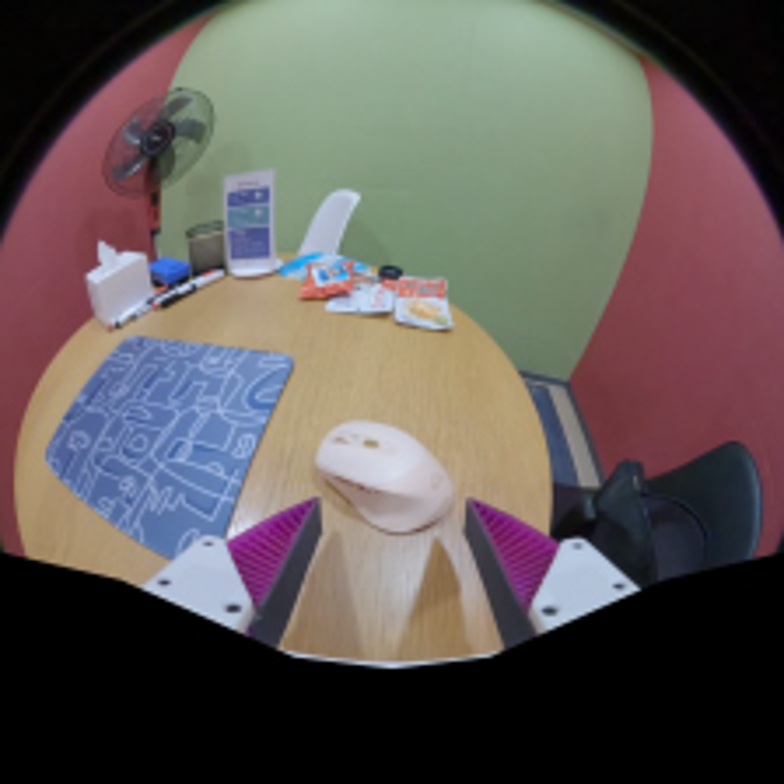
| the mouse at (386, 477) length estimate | 0.102 meters |
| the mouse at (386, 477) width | 0.065 meters |
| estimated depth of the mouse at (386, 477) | 0.203 meters |
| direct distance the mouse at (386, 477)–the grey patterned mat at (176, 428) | 0.208 meters |
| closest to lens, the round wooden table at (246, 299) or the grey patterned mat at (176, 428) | The grey patterned mat |
